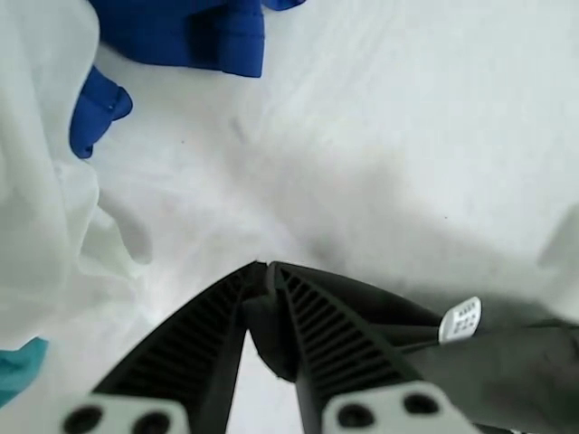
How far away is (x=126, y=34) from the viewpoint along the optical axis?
5.22 inches

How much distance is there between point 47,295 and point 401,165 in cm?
13.8

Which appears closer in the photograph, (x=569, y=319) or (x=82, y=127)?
(x=82, y=127)

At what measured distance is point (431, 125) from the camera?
156mm

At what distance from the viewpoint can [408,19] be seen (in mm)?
143

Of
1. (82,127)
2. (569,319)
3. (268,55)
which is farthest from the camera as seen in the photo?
(569,319)

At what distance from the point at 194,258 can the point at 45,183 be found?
0.07 meters

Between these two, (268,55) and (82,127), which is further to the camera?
(268,55)

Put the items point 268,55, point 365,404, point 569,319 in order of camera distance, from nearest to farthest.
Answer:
point 365,404 < point 268,55 < point 569,319

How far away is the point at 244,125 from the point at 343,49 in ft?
0.15

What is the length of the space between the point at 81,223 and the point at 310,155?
0.09 m

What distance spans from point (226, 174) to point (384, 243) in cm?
7.2

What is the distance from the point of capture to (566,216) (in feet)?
0.56

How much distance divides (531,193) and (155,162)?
0.496 ft

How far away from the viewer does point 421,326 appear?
0.522 feet

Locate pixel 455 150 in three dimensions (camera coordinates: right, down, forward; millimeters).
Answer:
(65, -26, 160)

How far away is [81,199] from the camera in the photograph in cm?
13.8

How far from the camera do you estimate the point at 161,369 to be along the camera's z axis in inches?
3.43

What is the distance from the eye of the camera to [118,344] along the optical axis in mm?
186

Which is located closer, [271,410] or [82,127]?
[82,127]

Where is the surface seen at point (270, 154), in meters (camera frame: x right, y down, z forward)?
(-0.007, -0.025, 0.158)

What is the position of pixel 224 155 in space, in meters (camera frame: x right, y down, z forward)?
(-0.025, -0.024, 0.158)

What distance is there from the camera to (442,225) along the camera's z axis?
171 millimetres
